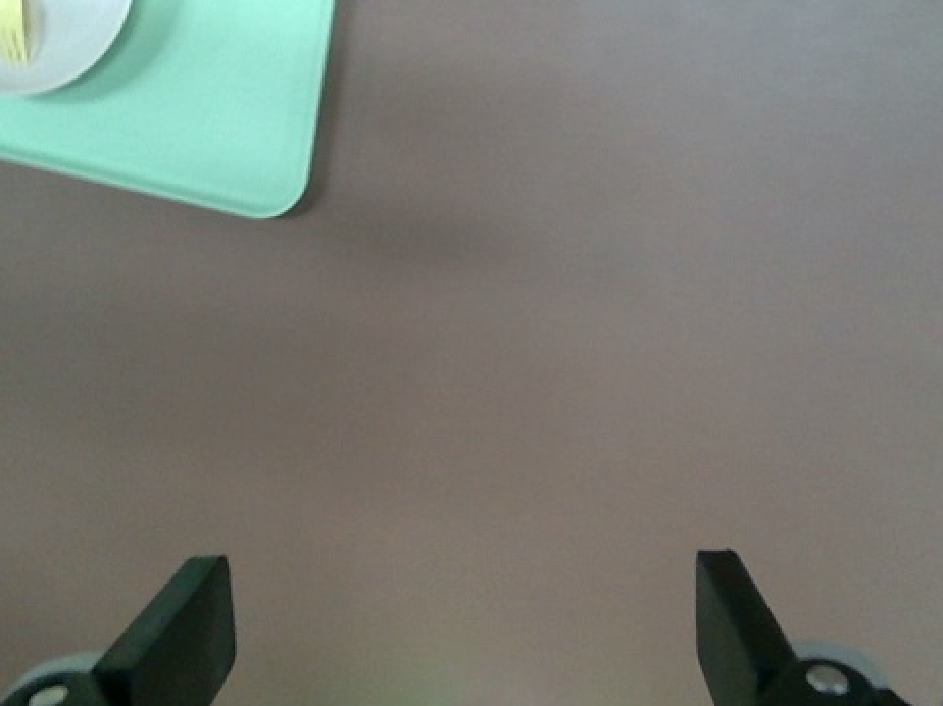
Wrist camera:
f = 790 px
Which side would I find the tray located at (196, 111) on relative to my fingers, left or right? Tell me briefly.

Left, that's it.

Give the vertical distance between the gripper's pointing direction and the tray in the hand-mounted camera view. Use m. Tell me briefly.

0.127 m up in the wrist view.

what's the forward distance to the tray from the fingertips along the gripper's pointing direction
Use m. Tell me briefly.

Approx. 0.376 m.

